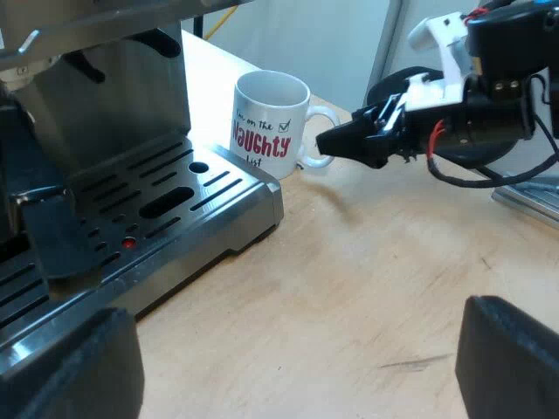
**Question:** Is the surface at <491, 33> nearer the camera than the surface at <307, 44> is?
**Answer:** yep

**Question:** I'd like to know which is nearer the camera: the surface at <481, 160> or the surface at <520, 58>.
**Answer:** The closer one is the surface at <520, 58>.

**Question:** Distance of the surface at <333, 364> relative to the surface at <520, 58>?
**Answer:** It's about 279 mm.

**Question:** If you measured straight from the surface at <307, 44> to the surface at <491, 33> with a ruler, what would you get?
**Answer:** Straight line: 1079 mm.

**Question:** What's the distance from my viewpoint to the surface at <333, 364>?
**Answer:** I'd say 422 mm.

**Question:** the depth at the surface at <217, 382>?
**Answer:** Roughly 394 mm from the viewpoint.

